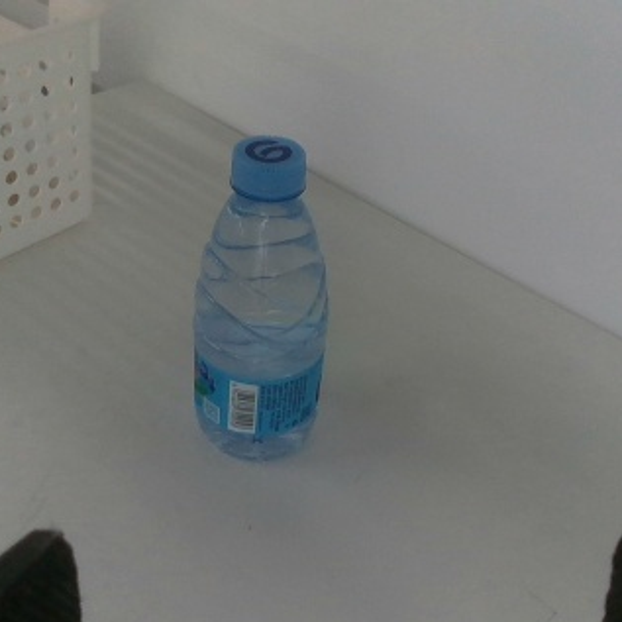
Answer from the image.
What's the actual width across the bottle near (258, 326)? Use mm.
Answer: 61
